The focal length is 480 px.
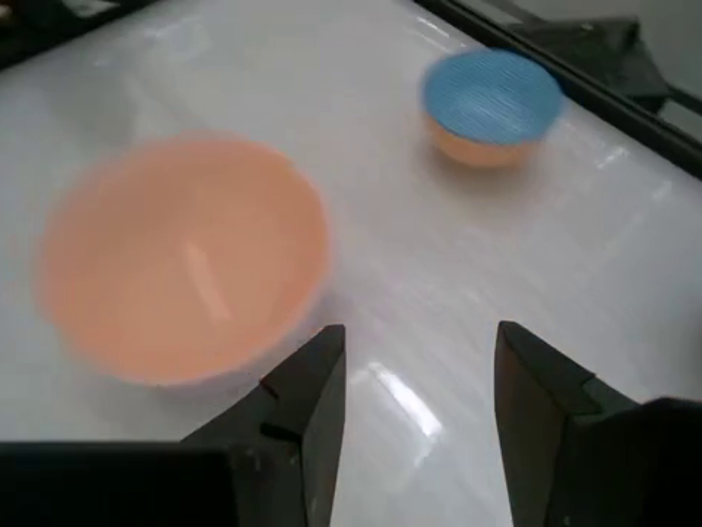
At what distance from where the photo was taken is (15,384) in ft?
1.21

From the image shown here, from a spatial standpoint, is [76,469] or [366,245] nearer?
[76,469]

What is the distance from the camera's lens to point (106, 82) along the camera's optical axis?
0.55 m

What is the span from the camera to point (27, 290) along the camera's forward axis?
1.320 ft

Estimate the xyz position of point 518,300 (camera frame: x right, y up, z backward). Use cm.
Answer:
(13.3, -3.0, -37.6)

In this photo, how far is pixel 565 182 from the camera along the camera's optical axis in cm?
43.5

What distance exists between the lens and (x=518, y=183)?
43.8 cm

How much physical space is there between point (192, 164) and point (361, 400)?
0.729 ft

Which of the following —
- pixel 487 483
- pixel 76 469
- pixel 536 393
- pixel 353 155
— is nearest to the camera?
pixel 76 469

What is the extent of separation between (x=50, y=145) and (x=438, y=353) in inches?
17.95

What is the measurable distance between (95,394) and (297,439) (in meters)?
0.36

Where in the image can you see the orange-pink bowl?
[182, 278]

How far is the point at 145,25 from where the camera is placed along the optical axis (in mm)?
611

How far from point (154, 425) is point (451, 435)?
0.707 feet

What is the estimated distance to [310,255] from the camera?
334 mm

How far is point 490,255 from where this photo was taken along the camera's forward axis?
0.40 m

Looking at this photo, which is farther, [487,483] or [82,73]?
[82,73]

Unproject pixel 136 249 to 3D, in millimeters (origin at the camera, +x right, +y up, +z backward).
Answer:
(-165, 11, -359)
